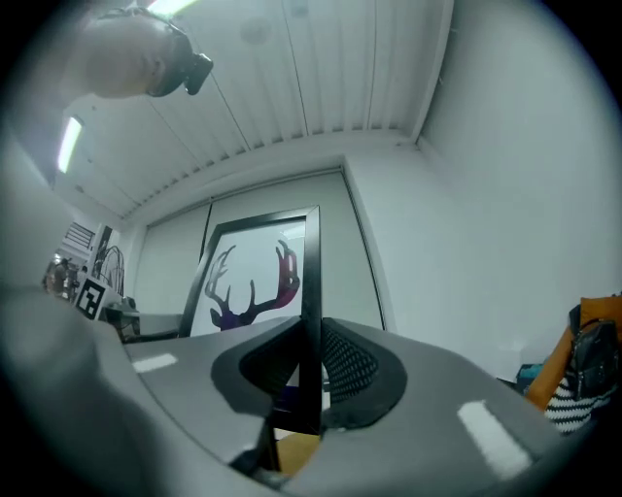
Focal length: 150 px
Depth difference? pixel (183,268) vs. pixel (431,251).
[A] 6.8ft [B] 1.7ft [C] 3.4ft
B
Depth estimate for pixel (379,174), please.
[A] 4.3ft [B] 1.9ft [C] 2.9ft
A
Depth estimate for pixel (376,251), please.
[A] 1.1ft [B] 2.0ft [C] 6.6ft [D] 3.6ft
D
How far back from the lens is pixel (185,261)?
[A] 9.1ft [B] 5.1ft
B
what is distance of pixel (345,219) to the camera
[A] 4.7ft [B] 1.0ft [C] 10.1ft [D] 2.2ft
A
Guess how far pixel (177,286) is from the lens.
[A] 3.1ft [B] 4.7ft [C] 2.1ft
B
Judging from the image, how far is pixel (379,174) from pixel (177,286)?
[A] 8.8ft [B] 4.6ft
A
